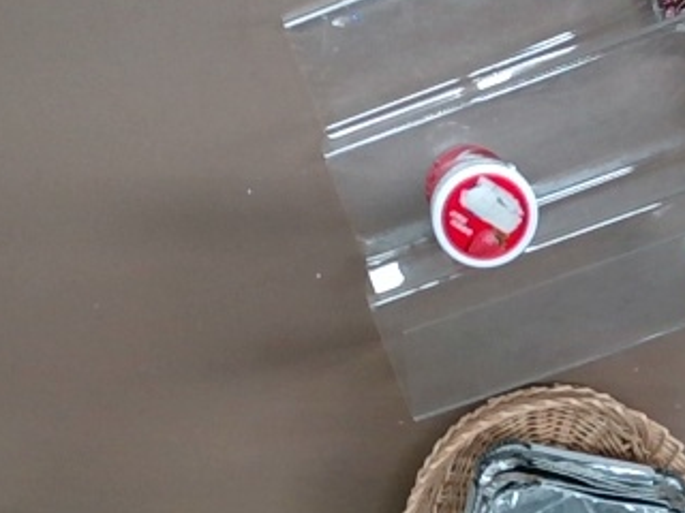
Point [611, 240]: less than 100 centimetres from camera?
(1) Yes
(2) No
1
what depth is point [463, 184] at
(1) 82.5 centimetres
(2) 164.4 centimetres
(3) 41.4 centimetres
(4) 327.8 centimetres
3
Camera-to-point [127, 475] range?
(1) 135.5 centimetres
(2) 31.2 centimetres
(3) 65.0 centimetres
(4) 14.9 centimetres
3
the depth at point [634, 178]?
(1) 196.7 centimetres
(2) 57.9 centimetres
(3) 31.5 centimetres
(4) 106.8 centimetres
2
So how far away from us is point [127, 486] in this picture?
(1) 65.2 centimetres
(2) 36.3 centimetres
1
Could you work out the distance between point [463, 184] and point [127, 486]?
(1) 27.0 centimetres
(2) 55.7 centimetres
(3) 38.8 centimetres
3
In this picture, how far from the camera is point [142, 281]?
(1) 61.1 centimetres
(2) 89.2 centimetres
1
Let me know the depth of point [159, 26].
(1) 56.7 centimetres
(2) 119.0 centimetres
1
